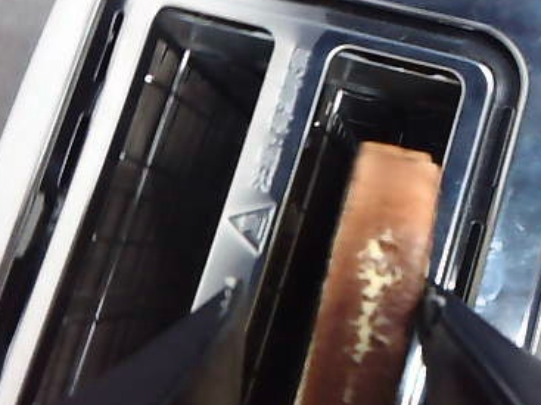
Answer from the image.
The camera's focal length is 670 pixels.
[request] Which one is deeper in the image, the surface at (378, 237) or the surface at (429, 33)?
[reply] The surface at (429, 33)
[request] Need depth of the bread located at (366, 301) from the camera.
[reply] Approximately 12.3 centimeters
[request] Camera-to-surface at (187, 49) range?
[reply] Approximately 21.4 centimeters
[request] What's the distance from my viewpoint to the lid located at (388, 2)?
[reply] Lid not found
